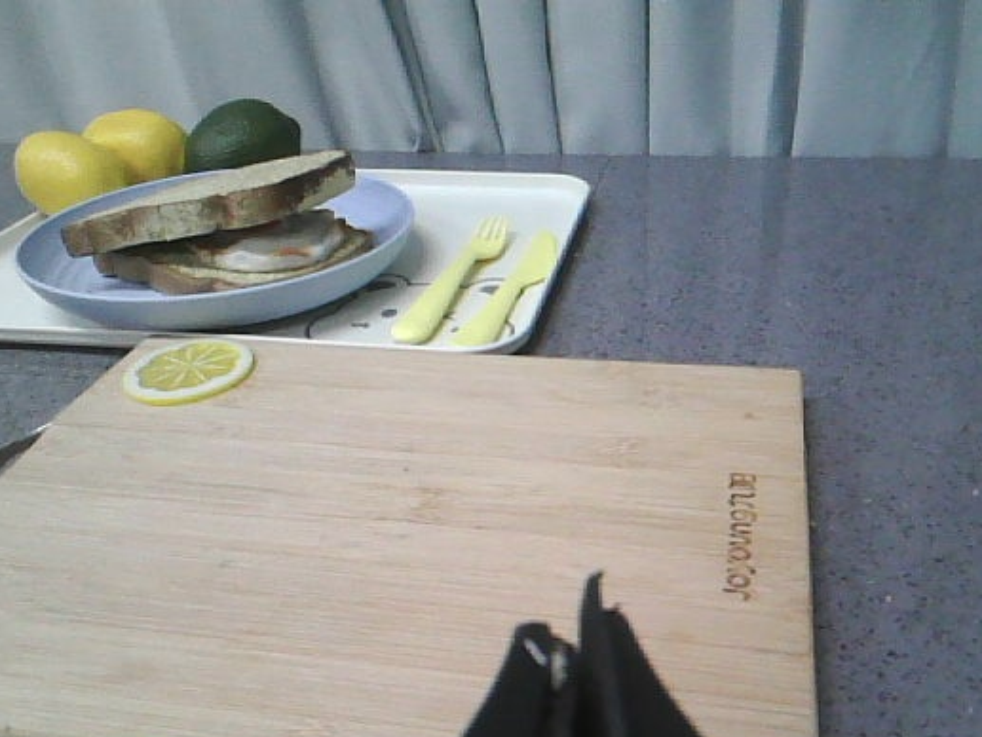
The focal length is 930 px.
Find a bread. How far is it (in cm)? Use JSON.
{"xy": [244, 198], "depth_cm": 48.1}
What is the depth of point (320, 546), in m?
0.342
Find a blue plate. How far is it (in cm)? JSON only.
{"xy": [375, 204], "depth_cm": 61.1}
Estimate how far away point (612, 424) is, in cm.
39.8
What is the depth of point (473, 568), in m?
0.327
